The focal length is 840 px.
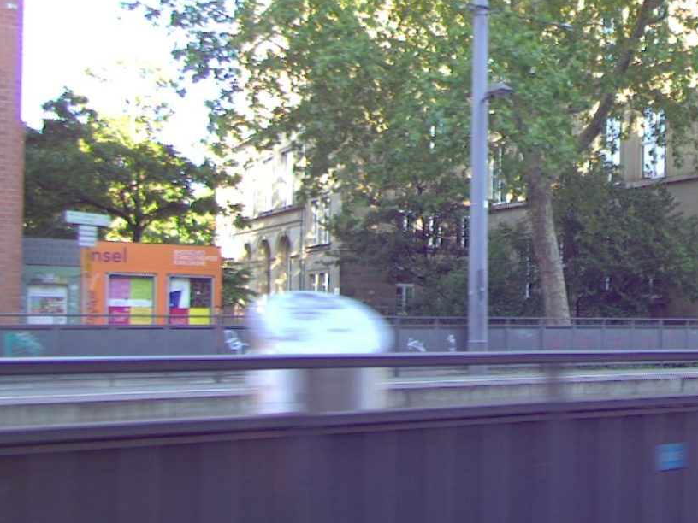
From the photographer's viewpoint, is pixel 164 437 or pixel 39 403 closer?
pixel 164 437

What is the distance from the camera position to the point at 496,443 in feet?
26.9

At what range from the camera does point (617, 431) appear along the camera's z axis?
9.02 metres

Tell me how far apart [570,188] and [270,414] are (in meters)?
18.4

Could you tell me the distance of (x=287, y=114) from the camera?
2154 centimetres

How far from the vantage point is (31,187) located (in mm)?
28833

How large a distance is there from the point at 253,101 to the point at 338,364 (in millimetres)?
17779

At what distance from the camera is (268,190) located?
48229 millimetres

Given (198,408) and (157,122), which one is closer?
(198,408)

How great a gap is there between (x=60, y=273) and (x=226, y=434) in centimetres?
1596

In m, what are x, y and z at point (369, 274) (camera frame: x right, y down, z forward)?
(1.07, 0.64, 40.62)

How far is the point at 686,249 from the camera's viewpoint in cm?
2754

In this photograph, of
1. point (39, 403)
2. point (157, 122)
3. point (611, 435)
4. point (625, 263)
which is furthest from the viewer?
point (157, 122)

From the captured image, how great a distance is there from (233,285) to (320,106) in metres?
8.95

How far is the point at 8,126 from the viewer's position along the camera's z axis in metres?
20.5

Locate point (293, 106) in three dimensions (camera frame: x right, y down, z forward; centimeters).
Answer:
(-130, -381, 2238)

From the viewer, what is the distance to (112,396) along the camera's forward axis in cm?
1014

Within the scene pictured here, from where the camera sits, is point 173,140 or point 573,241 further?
point 573,241

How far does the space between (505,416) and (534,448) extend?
2399 mm

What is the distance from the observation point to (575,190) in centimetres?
2538

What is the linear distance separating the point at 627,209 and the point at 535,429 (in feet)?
70.0

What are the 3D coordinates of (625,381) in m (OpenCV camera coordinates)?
(4.39, 1.83, 12.81)

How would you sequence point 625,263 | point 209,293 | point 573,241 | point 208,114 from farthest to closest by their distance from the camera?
point 573,241 → point 625,263 → point 209,293 → point 208,114
